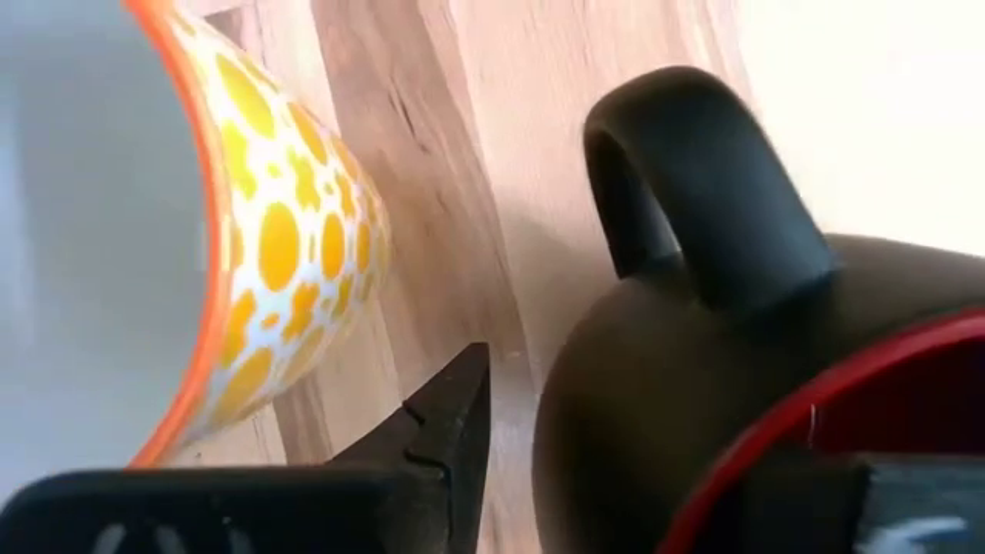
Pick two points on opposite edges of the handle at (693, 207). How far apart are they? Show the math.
Physical size ~ 3.9 cm
Endpoints: (625, 85), (753, 313)
Apparent size = sqrt((753 - 625)**2 + (313 - 85)**2) = 261 px
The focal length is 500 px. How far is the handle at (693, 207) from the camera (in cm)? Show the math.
Distance from the camera = focal length * physical size / apparent size = 500 * 3.9 / 261 = 7.5 cm
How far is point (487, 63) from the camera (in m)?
0.160
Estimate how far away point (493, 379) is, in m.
0.164
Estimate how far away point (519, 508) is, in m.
0.166
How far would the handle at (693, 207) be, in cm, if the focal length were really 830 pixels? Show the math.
Distance from the camera = focal length * physical size / apparent size = 830 * 3.9 / 261 = 12.4 cm
